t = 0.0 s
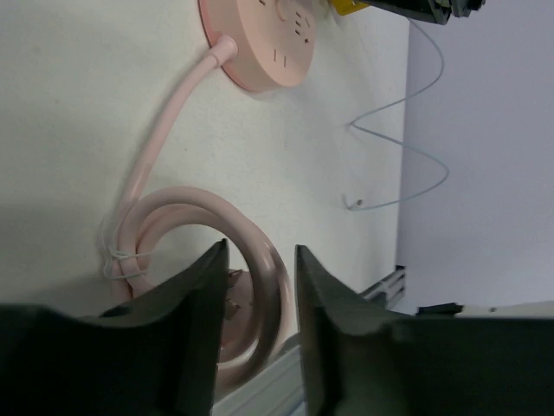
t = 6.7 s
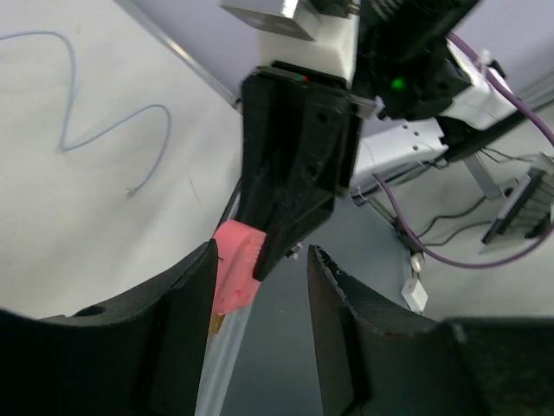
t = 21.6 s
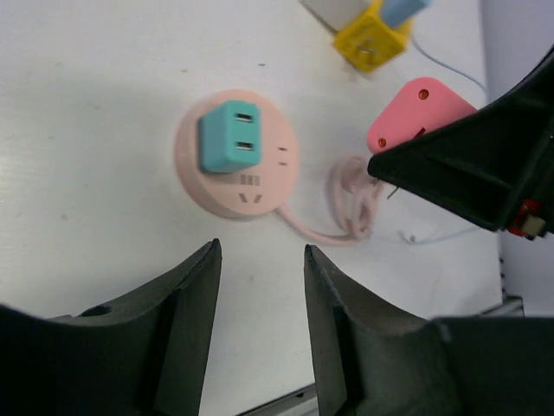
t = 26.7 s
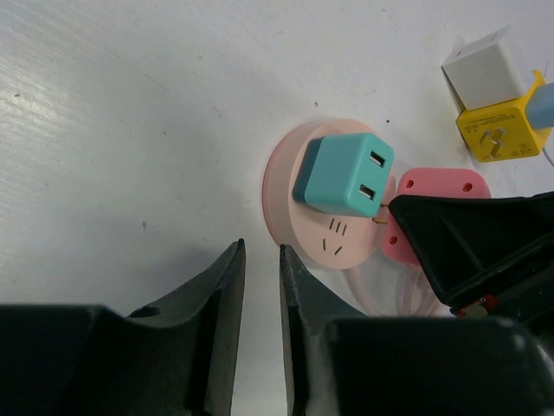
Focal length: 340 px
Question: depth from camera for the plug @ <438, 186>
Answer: 21.0 centimetres

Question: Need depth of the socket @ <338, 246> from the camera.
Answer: 22.3 centimetres

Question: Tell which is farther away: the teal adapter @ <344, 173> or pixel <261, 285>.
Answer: Pixel <261, 285>

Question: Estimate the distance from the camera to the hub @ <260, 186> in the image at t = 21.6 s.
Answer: 27.2 centimetres

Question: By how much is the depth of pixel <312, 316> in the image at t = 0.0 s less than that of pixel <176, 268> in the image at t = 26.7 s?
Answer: 11.0 centimetres

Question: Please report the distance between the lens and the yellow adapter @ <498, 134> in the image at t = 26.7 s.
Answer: 32.4 centimetres

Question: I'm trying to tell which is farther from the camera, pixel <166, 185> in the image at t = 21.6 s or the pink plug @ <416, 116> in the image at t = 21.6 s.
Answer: Pixel <166, 185> in the image at t = 21.6 s

